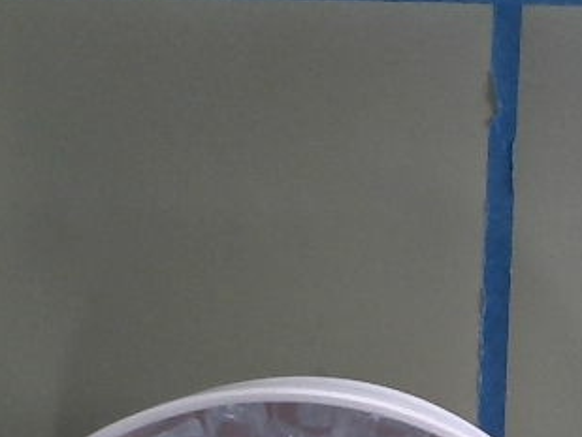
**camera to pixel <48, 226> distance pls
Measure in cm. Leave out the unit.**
33.8

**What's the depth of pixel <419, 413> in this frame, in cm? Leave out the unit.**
22.1

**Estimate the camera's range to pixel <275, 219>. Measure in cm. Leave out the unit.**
32.2

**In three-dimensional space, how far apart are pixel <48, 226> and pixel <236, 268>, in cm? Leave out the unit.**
7.1

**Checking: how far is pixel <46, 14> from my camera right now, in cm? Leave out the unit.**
32.9

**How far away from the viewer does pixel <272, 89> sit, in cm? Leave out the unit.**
31.7

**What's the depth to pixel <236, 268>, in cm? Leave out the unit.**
32.6

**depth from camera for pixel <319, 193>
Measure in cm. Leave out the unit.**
31.8

